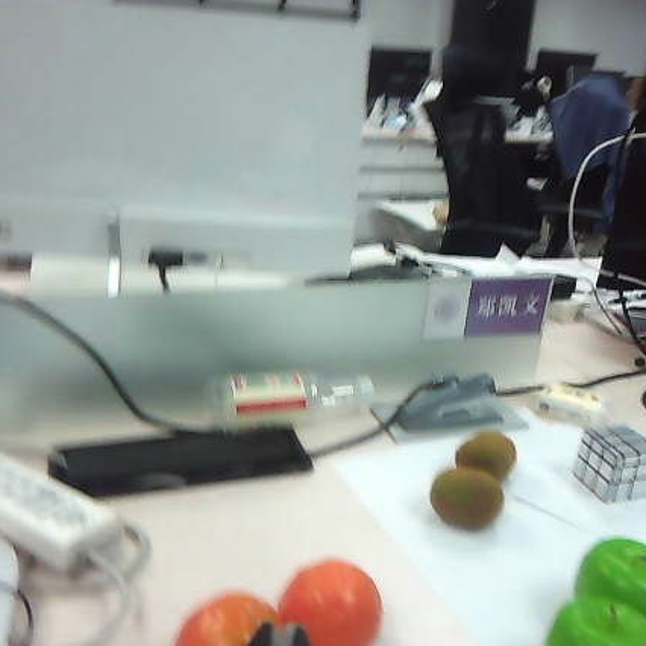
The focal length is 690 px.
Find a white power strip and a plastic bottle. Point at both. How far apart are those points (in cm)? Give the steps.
White power strip: pixel (50, 519), depth ≈ 56.9 cm
Plastic bottle: pixel (255, 398), depth ≈ 77.2 cm
Offset in the image plane ≈ 16.6 cm
Depth offset = 77.2 − 56.9 = 20.3 cm
Straight-line distance = √(offset in the image plane² + depth offset²) = √(16.6² + 20.3²) = 26.2 cm
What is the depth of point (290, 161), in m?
0.886
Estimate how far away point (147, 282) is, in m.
0.909
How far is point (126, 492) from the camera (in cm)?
68.4
